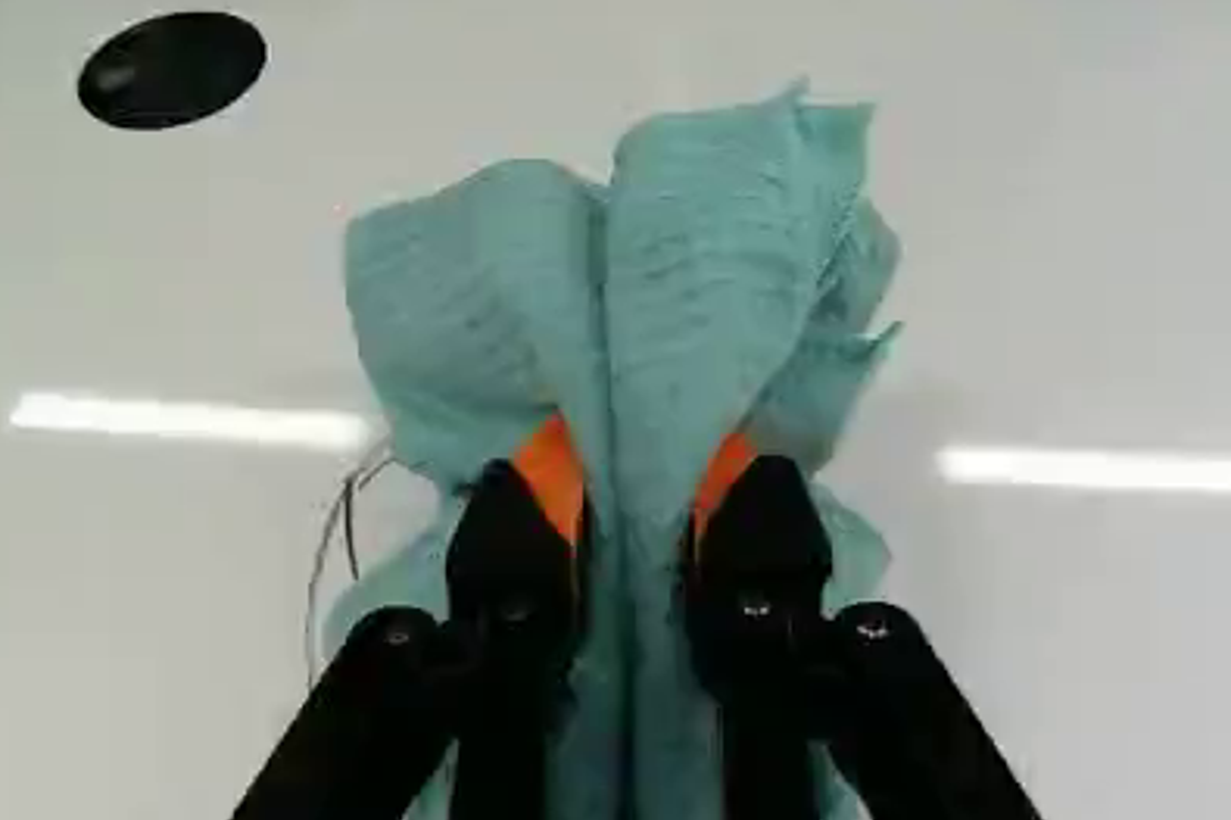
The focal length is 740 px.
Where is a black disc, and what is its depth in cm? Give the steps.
Position in the image: (182, 67)
Endpoints: (78, 94), (262, 48)
Span in pixels = sqrt((262 - 78)**2 + (94 - 48)**2) = 190 px
Physical span ~ 8.8 cm
Distance = focal length * physical span / span in pixels = 740 * 8.8 / 190 = 34.3 cm
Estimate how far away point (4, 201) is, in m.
0.319
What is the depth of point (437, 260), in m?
0.191
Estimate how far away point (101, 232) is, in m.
0.310
